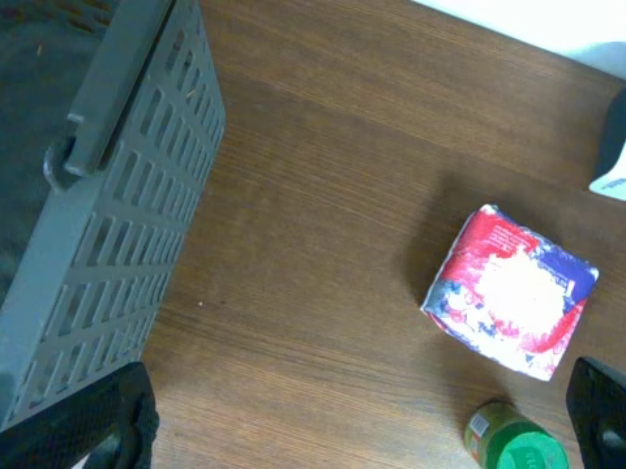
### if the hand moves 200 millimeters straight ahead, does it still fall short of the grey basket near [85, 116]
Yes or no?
no

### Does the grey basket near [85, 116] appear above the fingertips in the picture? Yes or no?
yes

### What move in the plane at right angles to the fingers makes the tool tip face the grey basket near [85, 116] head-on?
111 millimeters to the left, 41 millimeters up

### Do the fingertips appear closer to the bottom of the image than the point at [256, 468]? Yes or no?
no

